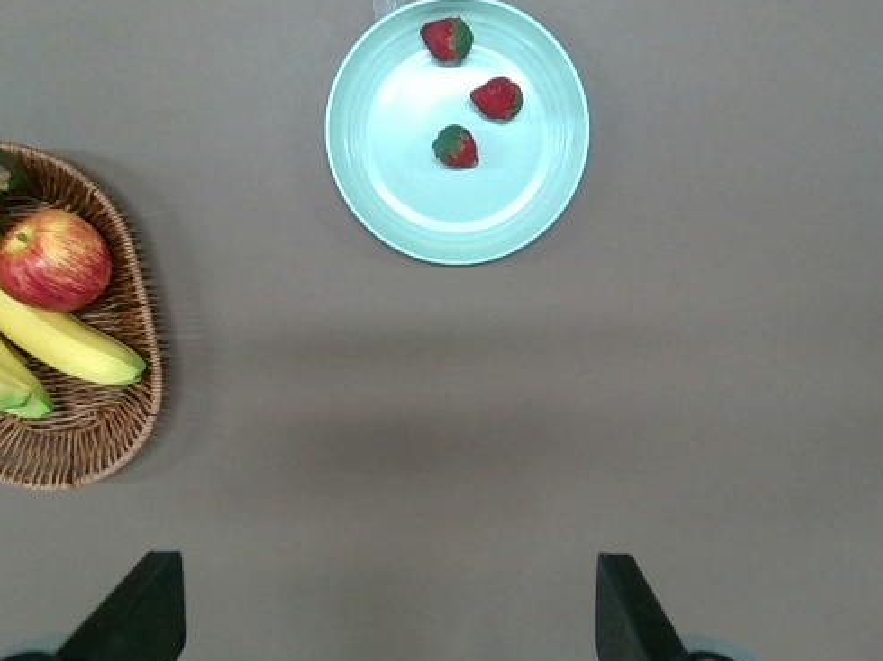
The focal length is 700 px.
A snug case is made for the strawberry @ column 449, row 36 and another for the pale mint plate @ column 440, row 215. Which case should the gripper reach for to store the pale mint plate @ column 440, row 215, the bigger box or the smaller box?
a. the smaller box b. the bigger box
b.
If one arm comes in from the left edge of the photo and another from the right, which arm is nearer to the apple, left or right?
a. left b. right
a.
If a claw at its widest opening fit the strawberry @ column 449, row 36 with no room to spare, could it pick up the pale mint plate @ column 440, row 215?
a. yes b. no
b.
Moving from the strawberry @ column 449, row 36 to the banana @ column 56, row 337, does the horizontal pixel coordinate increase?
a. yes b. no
b.
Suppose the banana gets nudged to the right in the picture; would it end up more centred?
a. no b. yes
b.
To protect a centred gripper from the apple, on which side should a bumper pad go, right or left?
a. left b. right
a.
